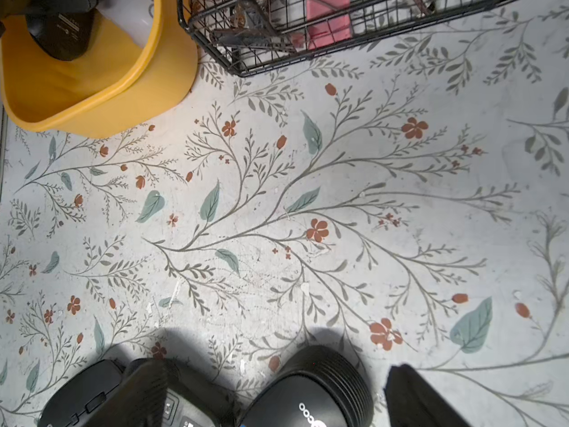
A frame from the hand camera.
<question>Does the TCP fall short of the yellow storage box at x=101, y=93 after 0.091m along its heading? Reply YES or NO.</question>
<answer>YES</answer>
<question>depth from camera for the black mouse at x=305, y=421
Round it.</question>
<answer>0.18m</answer>
<question>The black mouse at x=305, y=421: lateral and vertical shift needed to align the TCP? Round it.</question>
<answer>0.02m to the right; 0.10m down</answer>
<question>I need to point straight at the yellow storage box at x=101, y=93. How much left/right, how much up/down? Round it.</question>
<answer>0.13m to the left; 0.06m up</answer>
